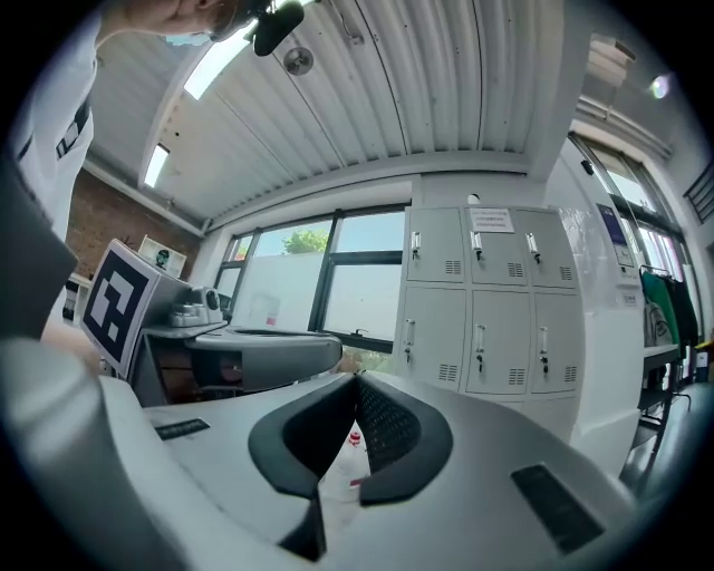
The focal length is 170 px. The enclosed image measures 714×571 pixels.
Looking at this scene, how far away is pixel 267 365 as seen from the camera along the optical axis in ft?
0.308

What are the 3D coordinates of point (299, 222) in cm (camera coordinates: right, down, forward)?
(-85.0, -93.5, 234.0)

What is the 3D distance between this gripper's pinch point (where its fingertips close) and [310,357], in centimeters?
2.7

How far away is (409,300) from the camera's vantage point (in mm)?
721

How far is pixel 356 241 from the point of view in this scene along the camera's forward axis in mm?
1862

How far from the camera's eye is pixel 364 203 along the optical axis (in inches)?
73.90

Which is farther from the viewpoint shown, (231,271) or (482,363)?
(231,271)

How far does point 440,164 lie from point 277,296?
92.42 inches

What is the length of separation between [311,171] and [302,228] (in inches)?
31.16

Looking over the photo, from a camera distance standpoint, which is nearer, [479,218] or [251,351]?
[251,351]

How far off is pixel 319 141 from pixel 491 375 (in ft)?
7.410

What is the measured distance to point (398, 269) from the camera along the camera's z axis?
1.554 meters

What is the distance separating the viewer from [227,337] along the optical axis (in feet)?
0.298

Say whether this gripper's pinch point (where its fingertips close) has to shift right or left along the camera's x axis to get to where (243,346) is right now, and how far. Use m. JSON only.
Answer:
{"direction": "left", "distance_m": 0.061}

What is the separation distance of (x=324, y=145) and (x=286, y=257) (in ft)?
4.832

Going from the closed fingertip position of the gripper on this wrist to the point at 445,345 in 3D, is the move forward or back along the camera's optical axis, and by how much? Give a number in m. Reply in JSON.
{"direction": "forward", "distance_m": 0.504}

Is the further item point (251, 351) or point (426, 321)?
point (426, 321)

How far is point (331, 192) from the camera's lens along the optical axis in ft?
5.974

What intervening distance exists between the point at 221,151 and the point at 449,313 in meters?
2.912

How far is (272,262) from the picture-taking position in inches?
91.18

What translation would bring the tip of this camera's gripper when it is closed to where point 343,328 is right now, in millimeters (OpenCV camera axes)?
(-128, 360, 1487)

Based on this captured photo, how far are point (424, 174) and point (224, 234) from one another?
3716 mm

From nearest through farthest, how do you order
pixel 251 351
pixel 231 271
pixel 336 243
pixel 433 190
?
pixel 251 351 → pixel 433 190 → pixel 336 243 → pixel 231 271

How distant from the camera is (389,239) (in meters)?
1.708

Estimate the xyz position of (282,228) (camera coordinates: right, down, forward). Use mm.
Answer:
(-1182, -918, 2487)

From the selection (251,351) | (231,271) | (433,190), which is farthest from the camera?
(231,271)

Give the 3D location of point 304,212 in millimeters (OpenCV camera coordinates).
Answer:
(-740, -1023, 2192)
